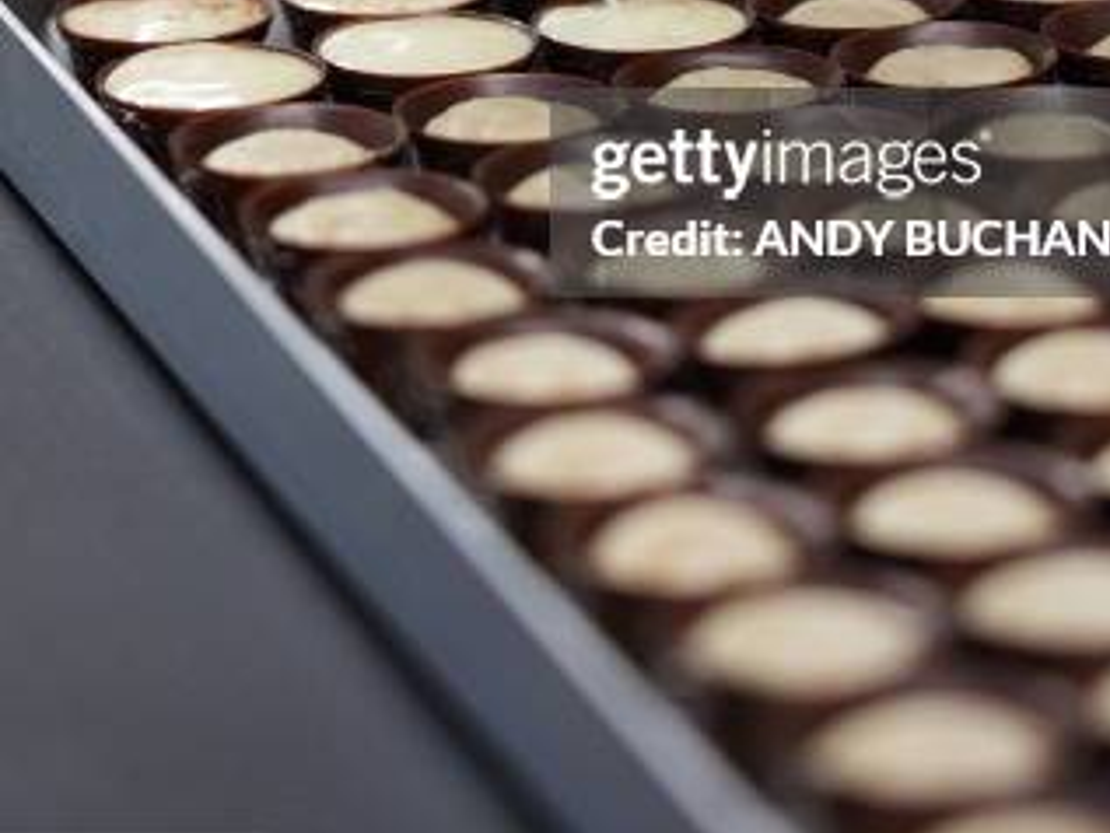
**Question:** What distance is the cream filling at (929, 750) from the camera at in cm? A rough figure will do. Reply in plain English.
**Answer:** The estimated depth of the cream filling at (929, 750) from the camera is 57 centimeters.

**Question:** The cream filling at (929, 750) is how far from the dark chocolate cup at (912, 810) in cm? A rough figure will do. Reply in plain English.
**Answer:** The distance from the dark chocolate cup at (912, 810) to the cream filling at (929, 750) is 2 centimeters.

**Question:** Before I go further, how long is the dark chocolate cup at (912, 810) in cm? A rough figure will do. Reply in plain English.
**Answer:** Measured end to end, the dark chocolate cup at (912, 810) is approximately 3 centimeters.

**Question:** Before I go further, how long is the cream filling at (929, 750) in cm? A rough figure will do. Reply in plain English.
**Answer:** Based on the photo, the length of the cream filling at (929, 750) is estimated at 3 centimeters.

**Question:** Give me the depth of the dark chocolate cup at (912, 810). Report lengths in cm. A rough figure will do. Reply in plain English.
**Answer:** The dark chocolate cup at (912, 810) appears at a camera distance of 55 centimeters.

